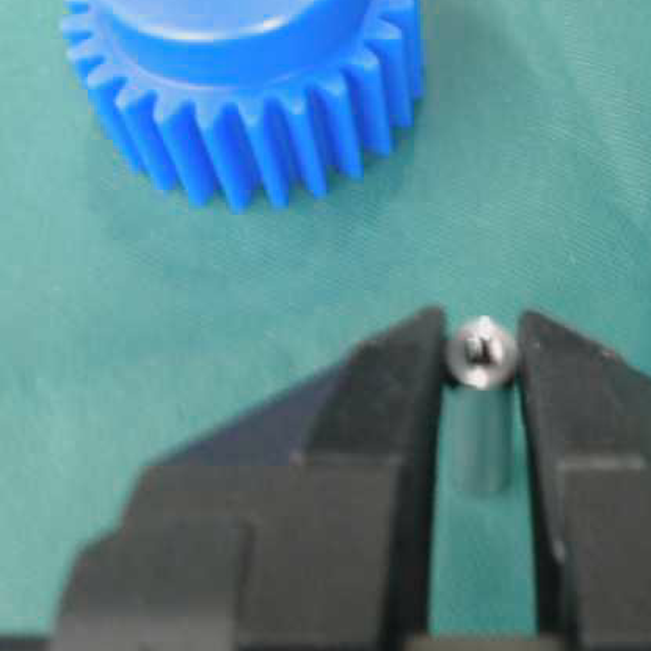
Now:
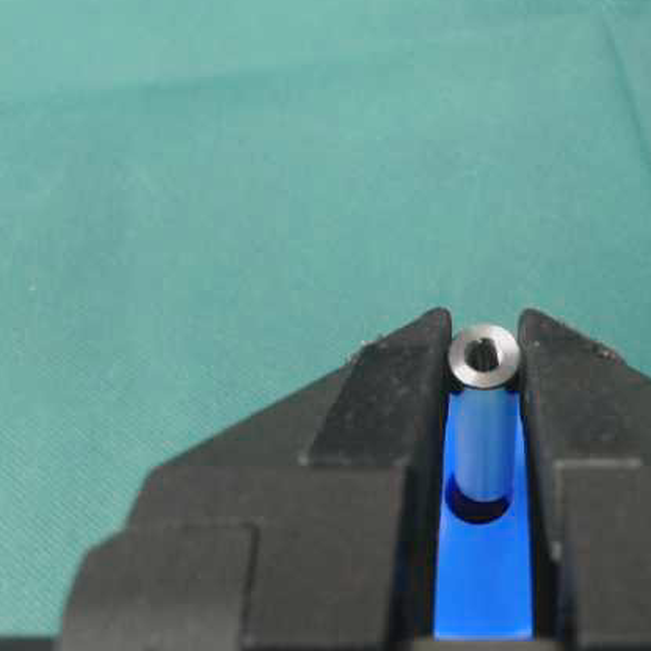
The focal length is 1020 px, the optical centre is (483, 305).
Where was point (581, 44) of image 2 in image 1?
out of view
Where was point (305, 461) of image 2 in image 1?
on the gripper
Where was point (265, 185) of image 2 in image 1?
out of view
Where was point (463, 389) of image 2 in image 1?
moved
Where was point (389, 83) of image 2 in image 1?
out of view
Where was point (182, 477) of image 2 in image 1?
on the gripper
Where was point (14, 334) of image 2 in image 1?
out of view
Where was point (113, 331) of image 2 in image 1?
out of view
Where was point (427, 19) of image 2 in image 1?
out of view
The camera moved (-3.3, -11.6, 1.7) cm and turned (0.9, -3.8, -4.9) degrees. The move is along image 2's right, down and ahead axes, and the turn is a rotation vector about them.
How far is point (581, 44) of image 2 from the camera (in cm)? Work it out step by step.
In image 1: out of view, so can't triangulate
Depth ≈ 33.2 cm
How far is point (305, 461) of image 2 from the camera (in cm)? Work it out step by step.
In image 1: it moves with the camera, so can't triangulate
Depth ≈ 9.4 cm
